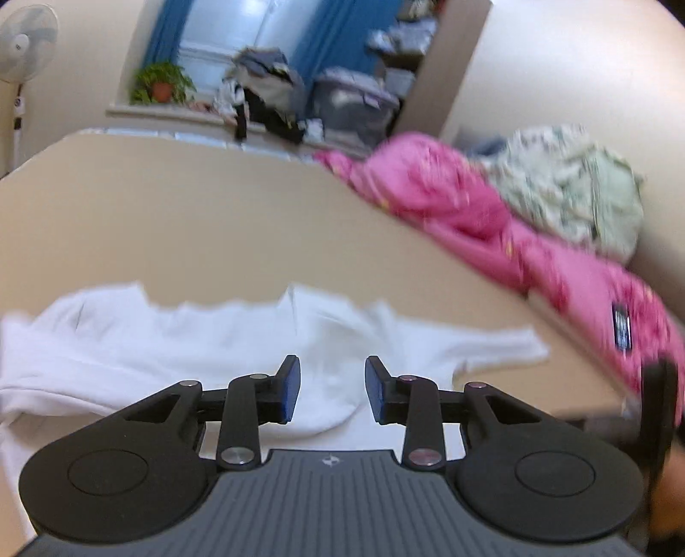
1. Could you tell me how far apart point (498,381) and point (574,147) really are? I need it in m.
1.154 m.
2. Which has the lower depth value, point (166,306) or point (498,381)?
Point (166,306).
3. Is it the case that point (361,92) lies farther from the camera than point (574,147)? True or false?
True.
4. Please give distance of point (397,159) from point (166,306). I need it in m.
1.097 m.
